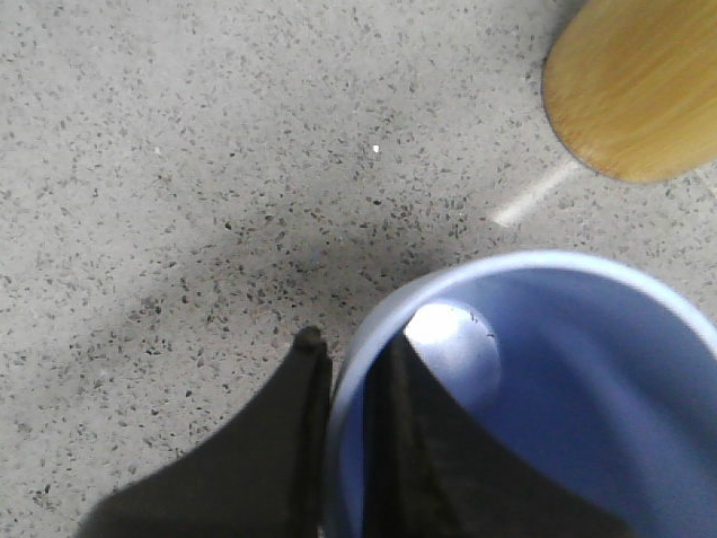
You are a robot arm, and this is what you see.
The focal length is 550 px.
What is the distance between the camera and pixel (413, 147)? Roughly is fine.
roughly 23 centimetres
I want to know how far pixel (304, 185) is from the camera. Roughly is fine.
roughly 23 centimetres
Is pixel (443, 317) less than 40 centimetres out from the lens?
yes
